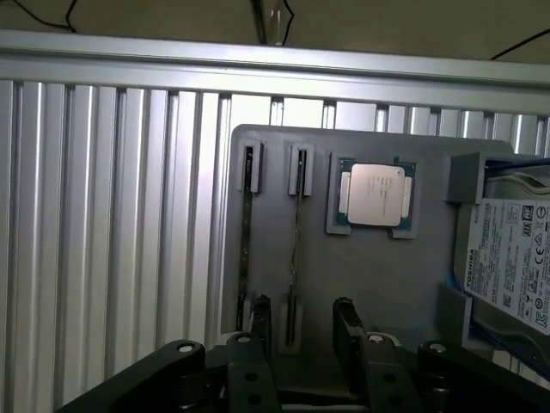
At which pixel can you see any ram, and how far away, in inches? If it isn't there, say null.
x=295, y=249, 9.7 inches
The gray holder located at x=387, y=283 is how far from the camera? If it isn't there, say null.
Around 9.8 inches.
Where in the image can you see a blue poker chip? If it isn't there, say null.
null
Taking depth into account, what's the distance between the surface at x=64, y=218 and the surface at x=360, y=171?
Around 9.0 inches.
Any idea how far the surface at x=254, y=167 is from the silver processor chip located at x=376, y=196? If it isn't there, say null.
Around 3.4 inches.
